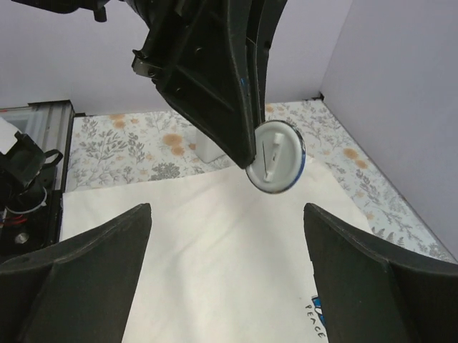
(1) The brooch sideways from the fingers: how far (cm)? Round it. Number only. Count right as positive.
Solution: +3
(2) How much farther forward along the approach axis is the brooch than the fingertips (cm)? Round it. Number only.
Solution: 3
